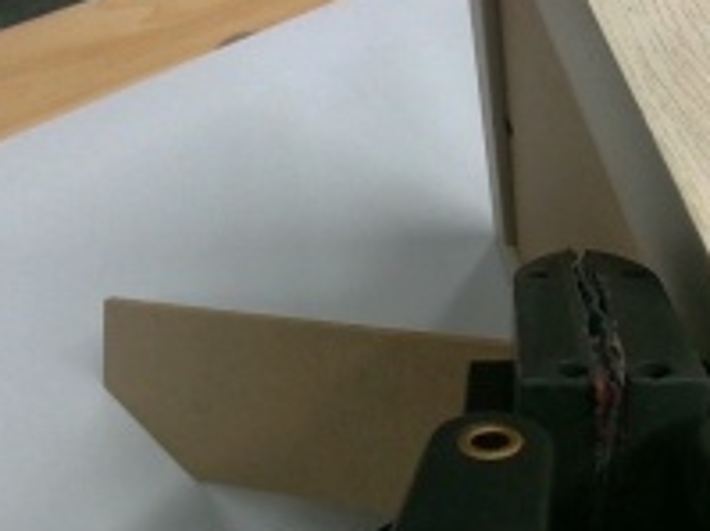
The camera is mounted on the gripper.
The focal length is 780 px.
Prompt: Please compare the point at (351, 236) and the point at (330, 490) and say which is nearer to the camera.
Response: the point at (330, 490)

Prompt: How far back from the lens is the point at (51, 247)?
Response: approximately 30.8 centimeters

Prompt: Tell me which of the point at (526, 122) and the point at (140, 429) sits nearer to the lens.
Response: the point at (526, 122)

Prompt: how far away is the point at (90, 490) from the camera in this shot
Response: approximately 25.3 centimeters

